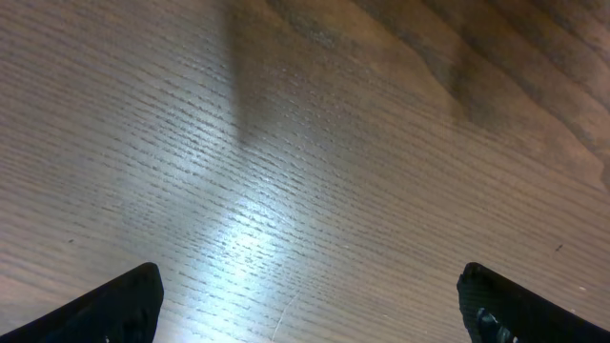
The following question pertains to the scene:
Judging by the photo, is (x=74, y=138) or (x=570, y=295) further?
(x=570, y=295)

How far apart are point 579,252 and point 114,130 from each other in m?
0.247

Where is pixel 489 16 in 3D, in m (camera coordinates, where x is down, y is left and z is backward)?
(-0.062, -0.072, -0.121)

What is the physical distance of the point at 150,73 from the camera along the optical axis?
0.126 meters

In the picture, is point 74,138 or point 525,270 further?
point 525,270

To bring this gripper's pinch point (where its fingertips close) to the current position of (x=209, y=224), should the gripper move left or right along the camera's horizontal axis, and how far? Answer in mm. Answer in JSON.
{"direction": "left", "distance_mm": 49}

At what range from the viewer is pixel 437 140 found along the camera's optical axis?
0.142m

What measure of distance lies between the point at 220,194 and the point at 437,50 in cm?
11.5

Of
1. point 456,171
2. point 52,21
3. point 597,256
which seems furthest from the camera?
point 597,256

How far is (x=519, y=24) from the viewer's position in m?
0.122

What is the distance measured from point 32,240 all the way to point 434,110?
20.7 cm

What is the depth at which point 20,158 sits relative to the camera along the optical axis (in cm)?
13.9

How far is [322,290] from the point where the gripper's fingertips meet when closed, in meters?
0.087

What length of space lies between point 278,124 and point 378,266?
96mm

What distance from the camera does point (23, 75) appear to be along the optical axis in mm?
125

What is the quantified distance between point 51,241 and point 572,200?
10.55 inches

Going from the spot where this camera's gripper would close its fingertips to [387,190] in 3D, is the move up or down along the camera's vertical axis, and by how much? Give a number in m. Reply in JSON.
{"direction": "up", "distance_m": 0.025}

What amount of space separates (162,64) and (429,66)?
4.31 inches

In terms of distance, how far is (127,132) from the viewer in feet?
0.446

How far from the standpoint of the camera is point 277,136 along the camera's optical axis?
5.46 inches

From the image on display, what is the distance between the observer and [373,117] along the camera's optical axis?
0.447 feet

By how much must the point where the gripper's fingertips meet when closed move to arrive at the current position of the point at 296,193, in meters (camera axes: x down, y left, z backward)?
(-0.023, 0.004, -0.055)

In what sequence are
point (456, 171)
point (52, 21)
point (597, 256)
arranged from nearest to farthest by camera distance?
point (52, 21), point (456, 171), point (597, 256)

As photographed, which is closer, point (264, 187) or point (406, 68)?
point (406, 68)

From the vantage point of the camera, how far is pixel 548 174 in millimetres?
150

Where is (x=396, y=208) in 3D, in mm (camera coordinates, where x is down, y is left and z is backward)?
(18, -45, -155)

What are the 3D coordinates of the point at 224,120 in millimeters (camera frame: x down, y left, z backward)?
(-23, 36, -135)
